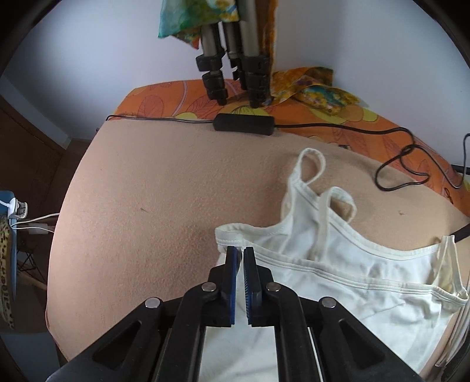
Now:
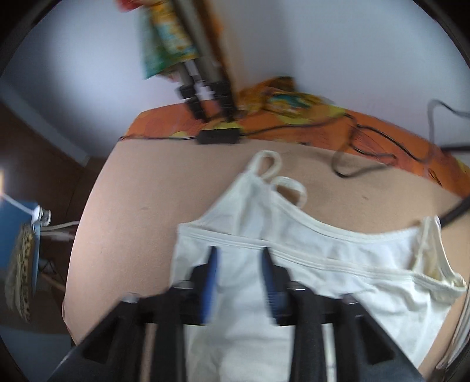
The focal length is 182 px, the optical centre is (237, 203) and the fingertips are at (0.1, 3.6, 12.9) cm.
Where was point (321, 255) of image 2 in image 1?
[364, 274]
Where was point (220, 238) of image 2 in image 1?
[264, 255]
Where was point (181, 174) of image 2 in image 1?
[194, 164]
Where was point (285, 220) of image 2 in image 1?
[335, 237]
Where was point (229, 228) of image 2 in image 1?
[277, 246]
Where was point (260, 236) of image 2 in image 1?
[307, 255]
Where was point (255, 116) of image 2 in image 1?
[286, 106]
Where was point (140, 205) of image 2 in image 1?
[138, 200]
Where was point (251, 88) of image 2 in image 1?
[283, 73]
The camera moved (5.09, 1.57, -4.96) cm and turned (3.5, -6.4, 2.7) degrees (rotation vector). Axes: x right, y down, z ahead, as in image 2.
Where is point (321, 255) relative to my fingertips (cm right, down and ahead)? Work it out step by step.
In image 1: (364, 274)
Lens distortion: too large to triangulate
Depth ≈ 15.4 cm
Right of the camera ≈ 8.0 cm
Down from the camera ≈ 4.9 cm
Offset = (right, down, depth) - fingertips = (8.0, 4.9, 15.4) - (0.1, 3.6, 12.9) = (7.9, 1.3, 2.5) cm
If I closed now, would that point be between the fingertips? no
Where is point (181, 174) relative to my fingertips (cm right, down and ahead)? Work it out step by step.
In image 1: (194, 164)
Lens distortion: small
Without the rotation = (194, 164) rotated by (-3.5, 6.4, -2.7) degrees = (214, 178)
Parallax in x = 214 - 181 = 33 px
Pixels from centre = 214 - 237 = -23 px
Depth = (focal length · move right - pixels from centre · move ahead) / parallax = (182 · 5.09 - (-23) · (-4.96)) / 33 = (926.38 - 114.08) / 33 = 812.3 / 33 = 24.6 cm
Right of the camera ≈ -7.8 cm
Down from the camera ≈ -4.0 cm
Offset = (right, down, depth) - fingertips = (-7.8, -4.0, 24.6) - (0.1, 3.6, 12.9) = (-7.9, -7.6, 11.7) cm
If I closed now, would that point be between the fingertips? no
